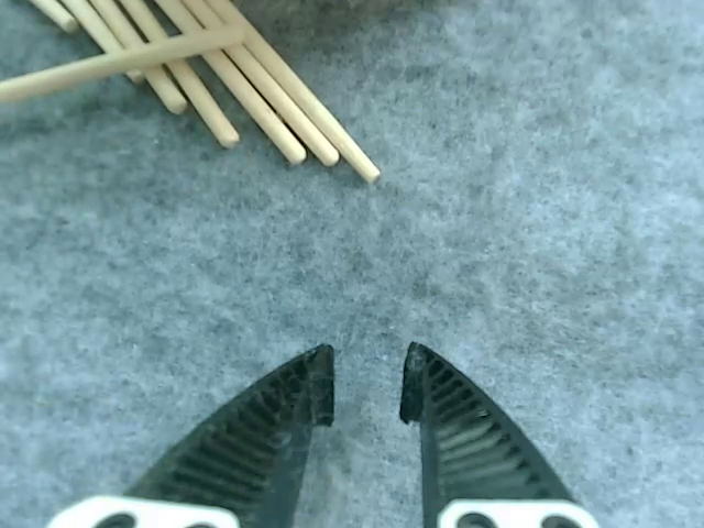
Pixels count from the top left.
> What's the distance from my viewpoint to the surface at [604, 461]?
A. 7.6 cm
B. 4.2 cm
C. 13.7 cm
C. 13.7 cm
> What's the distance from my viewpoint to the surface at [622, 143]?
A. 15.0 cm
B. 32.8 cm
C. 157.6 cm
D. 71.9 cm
A. 15.0 cm
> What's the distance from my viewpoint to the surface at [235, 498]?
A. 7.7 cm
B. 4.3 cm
A. 7.7 cm
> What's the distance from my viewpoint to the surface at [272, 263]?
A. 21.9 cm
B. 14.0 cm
B. 14.0 cm
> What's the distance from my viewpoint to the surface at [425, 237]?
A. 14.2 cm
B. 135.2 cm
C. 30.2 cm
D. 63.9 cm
A. 14.2 cm
